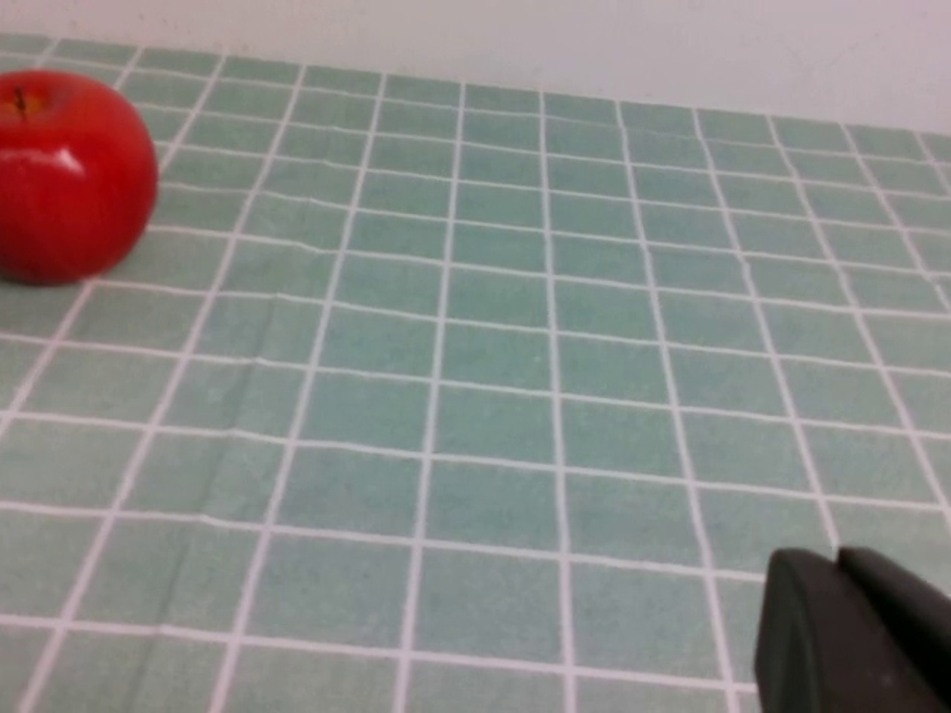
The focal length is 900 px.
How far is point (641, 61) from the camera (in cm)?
54.9
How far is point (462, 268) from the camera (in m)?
0.410
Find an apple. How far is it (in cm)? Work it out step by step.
Location: (66, 176)
Edge pixels: (79, 75), (79, 280)
Span in pixels = 280 - 75 = 205 px
Real span ≈ 8.0 cm
Depth = focal length · real span / span in pixels = 900 · 8.0 / 205 = 35.1 cm
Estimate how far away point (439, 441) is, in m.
0.325
